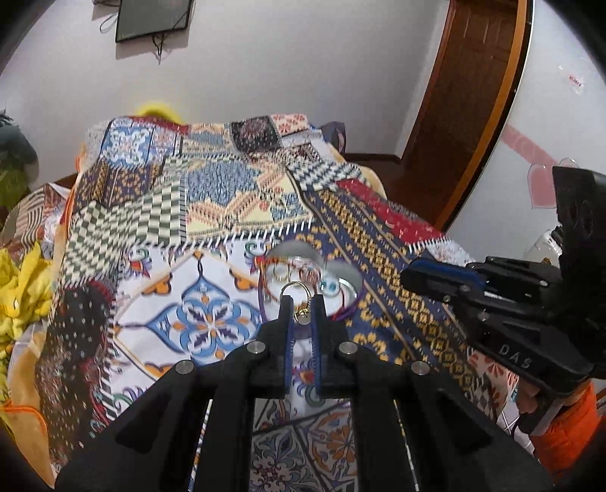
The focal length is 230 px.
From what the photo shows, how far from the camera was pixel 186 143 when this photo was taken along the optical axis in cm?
49.0

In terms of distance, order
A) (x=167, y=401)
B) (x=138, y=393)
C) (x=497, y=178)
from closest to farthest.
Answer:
(x=167, y=401) → (x=138, y=393) → (x=497, y=178)

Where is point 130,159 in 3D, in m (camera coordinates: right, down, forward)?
(-0.401, -0.195, 0.401)

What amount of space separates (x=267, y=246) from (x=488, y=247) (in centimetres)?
115.8

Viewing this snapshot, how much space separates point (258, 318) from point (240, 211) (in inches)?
5.73

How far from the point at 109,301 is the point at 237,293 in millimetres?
143

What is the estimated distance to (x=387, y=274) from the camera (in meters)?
0.257

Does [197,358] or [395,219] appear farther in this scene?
[395,219]

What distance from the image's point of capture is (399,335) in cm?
20.4

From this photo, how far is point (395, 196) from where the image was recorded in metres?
1.709

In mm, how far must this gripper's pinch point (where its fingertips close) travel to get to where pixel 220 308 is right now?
112

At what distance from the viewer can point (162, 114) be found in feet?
3.244

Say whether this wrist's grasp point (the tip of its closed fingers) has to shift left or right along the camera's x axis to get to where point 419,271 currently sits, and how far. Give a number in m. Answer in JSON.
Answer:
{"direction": "right", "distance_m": 0.076}

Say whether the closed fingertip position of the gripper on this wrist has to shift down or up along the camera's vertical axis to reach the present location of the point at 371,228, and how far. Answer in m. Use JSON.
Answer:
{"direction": "up", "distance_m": 0.056}

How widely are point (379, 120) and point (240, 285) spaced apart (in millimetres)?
1970

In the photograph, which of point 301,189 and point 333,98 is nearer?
point 301,189

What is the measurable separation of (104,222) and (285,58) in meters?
1.338

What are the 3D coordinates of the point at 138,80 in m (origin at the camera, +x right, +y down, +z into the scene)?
(-0.887, -0.877, 0.762)

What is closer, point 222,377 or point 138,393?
point 222,377

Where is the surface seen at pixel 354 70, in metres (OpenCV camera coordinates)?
(0.353, -1.222, 1.283)

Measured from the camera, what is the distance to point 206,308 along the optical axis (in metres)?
0.199

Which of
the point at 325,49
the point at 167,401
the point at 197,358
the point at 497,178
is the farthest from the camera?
the point at 325,49

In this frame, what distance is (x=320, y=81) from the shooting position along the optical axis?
4.155ft

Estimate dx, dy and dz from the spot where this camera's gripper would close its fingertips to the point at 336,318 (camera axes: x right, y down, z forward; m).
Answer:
(0.028, 0.028, 0.059)

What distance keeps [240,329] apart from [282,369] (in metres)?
0.134

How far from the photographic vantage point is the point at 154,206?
27.3cm

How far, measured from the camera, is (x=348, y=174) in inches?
19.55
